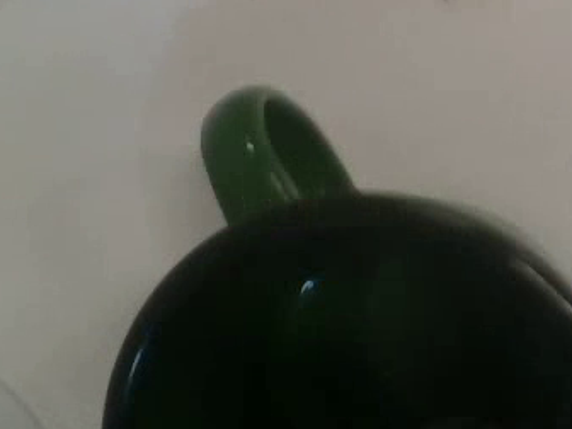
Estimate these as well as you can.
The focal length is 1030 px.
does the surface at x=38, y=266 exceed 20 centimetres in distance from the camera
yes
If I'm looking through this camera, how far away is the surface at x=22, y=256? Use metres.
0.297 metres
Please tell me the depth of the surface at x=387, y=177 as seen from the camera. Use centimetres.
26.8 centimetres
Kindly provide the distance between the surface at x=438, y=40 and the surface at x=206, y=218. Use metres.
0.078 metres
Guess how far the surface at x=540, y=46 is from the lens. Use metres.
0.255 metres
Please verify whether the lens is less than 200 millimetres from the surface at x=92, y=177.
no
